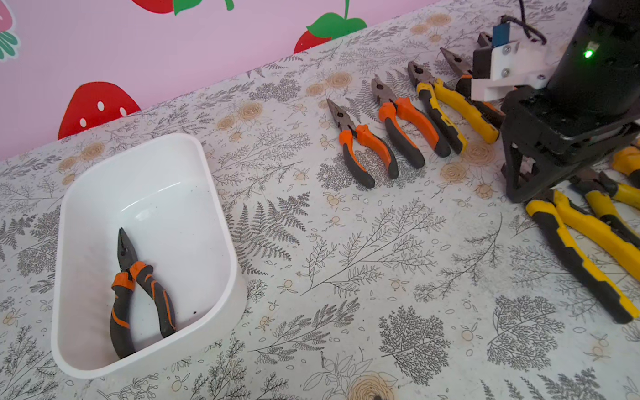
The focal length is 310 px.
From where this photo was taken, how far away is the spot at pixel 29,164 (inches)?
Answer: Roughly 19.1 in.
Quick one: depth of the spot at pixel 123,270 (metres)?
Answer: It's 0.313 m away.
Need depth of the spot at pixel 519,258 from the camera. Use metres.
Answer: I'd estimate 0.274 m.
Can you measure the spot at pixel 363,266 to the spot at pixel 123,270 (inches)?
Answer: Around 9.8 in, point to point.
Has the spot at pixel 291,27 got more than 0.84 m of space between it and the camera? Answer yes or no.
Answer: no
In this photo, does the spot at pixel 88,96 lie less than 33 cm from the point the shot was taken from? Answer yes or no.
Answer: no
